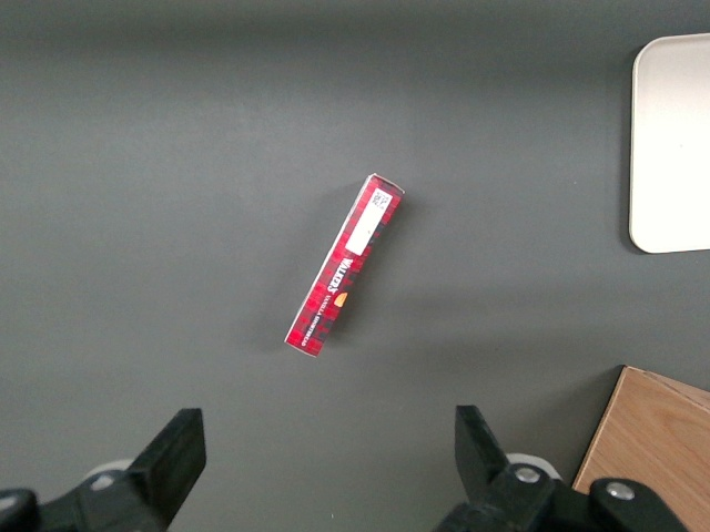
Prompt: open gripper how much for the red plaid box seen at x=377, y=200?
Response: Roughly 3.7 centimetres.

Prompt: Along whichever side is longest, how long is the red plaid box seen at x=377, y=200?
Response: Roughly 21.4 centimetres.

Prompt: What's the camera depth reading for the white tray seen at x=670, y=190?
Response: Roughly 54.7 centimetres.

